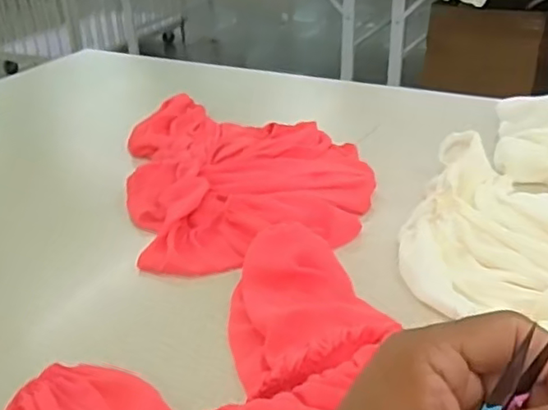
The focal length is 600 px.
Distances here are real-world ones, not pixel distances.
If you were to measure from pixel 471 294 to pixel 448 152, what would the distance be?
0.264 meters

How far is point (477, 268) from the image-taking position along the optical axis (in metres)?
0.667

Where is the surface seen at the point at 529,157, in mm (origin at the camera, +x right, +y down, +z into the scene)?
(367, -69, 867)

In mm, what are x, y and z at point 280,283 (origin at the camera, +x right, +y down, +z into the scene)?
(7, 86, 655)

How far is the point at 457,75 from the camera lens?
266.2 cm

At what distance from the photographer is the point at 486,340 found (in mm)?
229

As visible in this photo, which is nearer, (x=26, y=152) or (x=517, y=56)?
(x=26, y=152)

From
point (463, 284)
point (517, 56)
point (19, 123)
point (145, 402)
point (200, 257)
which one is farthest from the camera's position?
point (517, 56)

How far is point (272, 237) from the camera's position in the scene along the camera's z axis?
692 mm

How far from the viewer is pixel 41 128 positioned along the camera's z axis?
5.766ft

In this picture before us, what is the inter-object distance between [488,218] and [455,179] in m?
0.092

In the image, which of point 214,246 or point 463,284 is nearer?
point 463,284

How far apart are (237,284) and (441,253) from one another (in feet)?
0.781

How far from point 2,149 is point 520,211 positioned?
143.9cm

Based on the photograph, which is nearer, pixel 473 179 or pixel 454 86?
pixel 473 179

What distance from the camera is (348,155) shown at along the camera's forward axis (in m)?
0.909

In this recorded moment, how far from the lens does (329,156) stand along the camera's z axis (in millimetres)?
890

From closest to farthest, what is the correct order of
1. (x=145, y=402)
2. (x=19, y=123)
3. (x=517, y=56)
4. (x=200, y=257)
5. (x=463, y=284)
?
(x=145, y=402)
(x=463, y=284)
(x=200, y=257)
(x=19, y=123)
(x=517, y=56)

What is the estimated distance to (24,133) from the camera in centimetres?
170.1

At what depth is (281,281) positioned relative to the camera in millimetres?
657

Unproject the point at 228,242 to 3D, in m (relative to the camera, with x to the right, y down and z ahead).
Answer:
(-0.057, 0.047, 0.751)

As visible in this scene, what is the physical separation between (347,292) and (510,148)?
1.282 ft

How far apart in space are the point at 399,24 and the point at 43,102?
1.481 meters
